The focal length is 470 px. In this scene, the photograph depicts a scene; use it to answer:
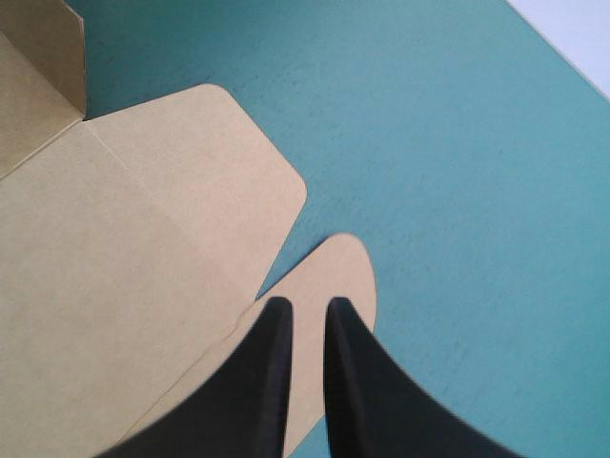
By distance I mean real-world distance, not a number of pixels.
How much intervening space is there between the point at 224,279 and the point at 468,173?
9.41 inches

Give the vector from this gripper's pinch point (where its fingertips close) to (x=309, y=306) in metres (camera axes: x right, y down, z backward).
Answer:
(0.003, 0.047, -0.251)

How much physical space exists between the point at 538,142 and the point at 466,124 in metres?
0.080

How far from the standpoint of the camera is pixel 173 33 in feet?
1.211

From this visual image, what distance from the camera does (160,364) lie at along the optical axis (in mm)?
337

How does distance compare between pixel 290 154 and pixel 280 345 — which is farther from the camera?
pixel 290 154

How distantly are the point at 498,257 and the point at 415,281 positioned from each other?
0.285 ft

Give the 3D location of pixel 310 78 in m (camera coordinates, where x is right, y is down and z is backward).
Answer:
(0.005, -0.108, -0.399)

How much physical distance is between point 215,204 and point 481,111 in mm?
264

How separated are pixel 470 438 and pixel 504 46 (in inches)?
18.54

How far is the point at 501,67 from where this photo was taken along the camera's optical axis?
45.7 cm

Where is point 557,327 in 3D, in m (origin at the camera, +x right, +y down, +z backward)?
(0.231, 0.110, -0.434)

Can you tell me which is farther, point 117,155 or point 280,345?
point 117,155

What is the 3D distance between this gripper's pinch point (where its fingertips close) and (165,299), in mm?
246

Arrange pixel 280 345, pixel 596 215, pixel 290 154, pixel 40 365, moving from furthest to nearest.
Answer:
pixel 596 215 → pixel 290 154 → pixel 40 365 → pixel 280 345

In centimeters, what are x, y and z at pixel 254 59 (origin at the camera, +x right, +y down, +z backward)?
(-4.0, -12.0, -38.6)

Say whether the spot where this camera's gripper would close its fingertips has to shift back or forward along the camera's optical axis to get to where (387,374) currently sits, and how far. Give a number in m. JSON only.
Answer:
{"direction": "back", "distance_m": 0.039}

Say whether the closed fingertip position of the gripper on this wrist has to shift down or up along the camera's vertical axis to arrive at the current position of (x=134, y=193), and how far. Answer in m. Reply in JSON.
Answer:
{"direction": "up", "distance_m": 0.042}

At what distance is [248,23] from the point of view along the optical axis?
15.28 inches

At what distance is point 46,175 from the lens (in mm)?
329

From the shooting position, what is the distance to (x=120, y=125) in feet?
1.141

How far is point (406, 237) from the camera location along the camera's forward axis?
1.330ft

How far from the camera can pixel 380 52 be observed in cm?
42.2

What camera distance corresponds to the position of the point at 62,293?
0.324 m

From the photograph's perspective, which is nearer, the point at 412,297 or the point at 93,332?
the point at 93,332

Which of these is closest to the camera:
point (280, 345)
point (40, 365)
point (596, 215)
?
point (280, 345)

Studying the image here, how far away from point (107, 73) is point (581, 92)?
447 millimetres
